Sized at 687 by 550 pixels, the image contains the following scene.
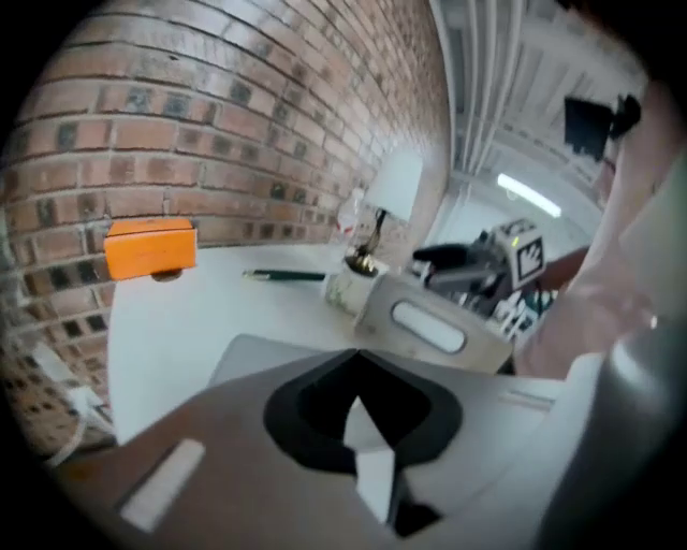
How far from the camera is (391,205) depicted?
1.372 feet

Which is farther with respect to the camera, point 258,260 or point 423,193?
point 423,193

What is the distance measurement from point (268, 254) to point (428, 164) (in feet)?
5.51

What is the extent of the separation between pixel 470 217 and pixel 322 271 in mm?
3424

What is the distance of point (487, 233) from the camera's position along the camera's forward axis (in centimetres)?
20.2

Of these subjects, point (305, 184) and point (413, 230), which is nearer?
point (305, 184)

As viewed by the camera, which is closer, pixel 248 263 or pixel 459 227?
pixel 248 263

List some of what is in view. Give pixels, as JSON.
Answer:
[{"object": "grey box", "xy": [429, 323]}]

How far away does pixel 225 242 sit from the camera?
341 millimetres

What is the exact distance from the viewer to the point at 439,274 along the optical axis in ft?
0.66

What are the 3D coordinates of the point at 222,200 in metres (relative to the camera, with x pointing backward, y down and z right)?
(-0.288, -0.162, -0.283)

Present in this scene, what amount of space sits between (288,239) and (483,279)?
0.52 m

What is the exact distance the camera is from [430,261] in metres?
0.28

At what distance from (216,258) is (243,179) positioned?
18.8 cm

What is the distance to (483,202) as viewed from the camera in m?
2.43

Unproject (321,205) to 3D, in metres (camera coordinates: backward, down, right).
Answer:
(-0.555, -0.244, -0.101)

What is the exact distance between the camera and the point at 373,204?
43.1 centimetres

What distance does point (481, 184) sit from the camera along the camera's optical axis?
7.745 ft
